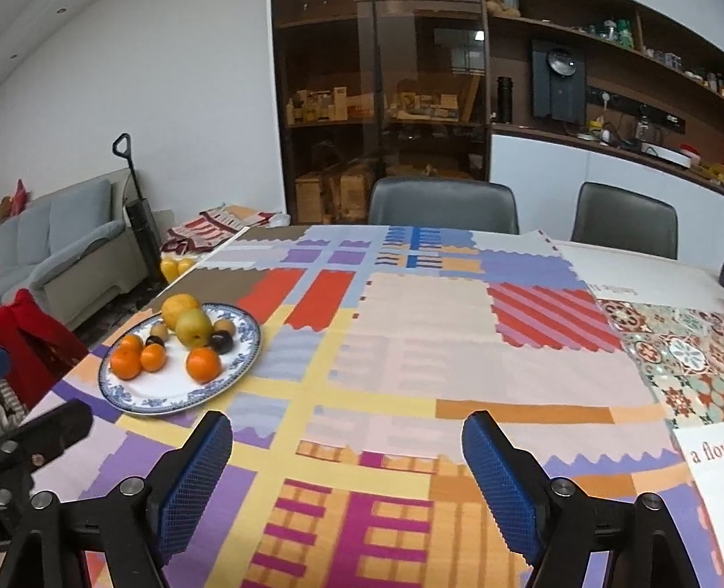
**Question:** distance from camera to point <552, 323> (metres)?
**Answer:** 0.426 m.

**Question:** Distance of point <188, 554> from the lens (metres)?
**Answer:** 0.176 m.

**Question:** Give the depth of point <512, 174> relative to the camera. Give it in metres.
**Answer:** 1.121 m.

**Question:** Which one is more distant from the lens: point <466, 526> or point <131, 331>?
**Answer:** Point <131, 331>.

